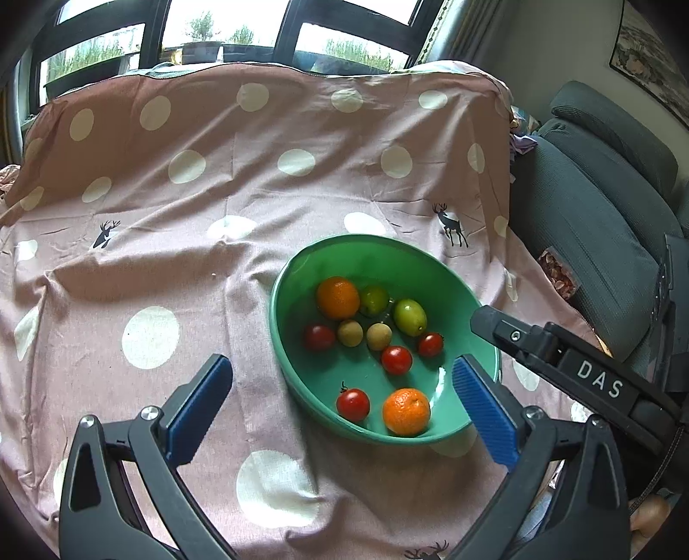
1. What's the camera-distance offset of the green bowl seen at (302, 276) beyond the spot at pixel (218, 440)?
It's 7.8 centimeters farther away.
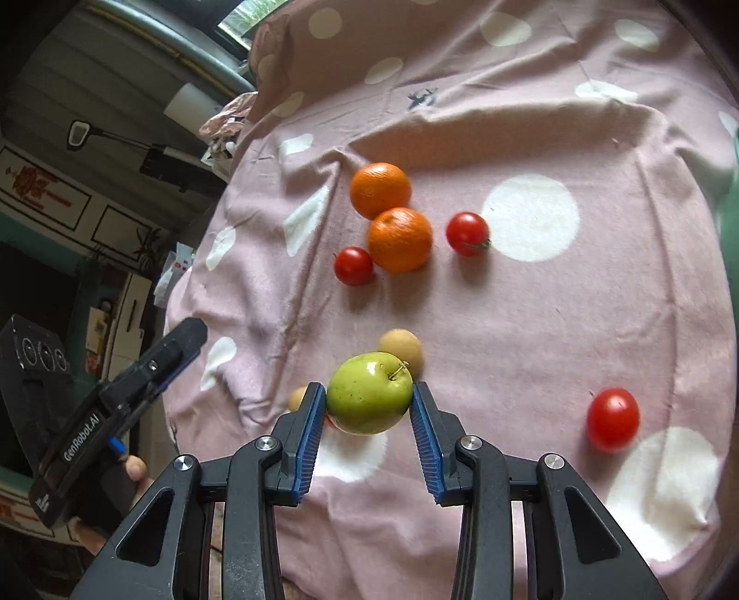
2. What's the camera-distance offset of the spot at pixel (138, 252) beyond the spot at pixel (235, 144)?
It's 114.0 centimeters farther away.
